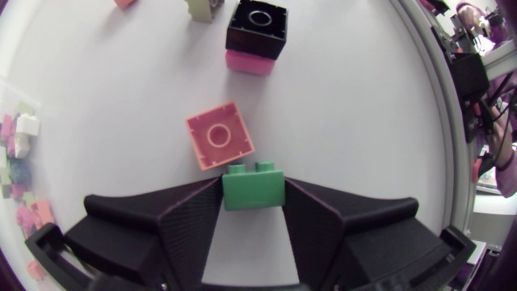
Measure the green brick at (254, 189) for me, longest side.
1.2 in.

